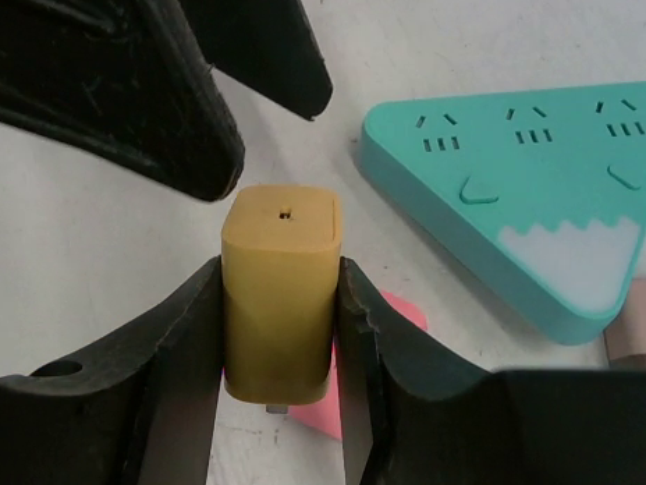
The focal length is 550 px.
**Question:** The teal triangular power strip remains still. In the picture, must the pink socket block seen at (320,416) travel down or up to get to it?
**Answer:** up

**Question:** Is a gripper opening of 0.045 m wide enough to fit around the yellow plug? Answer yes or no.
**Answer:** yes

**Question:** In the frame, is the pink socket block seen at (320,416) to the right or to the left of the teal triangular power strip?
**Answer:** left

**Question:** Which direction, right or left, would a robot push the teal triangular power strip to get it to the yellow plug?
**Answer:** left

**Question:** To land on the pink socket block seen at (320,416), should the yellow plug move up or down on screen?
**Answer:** down

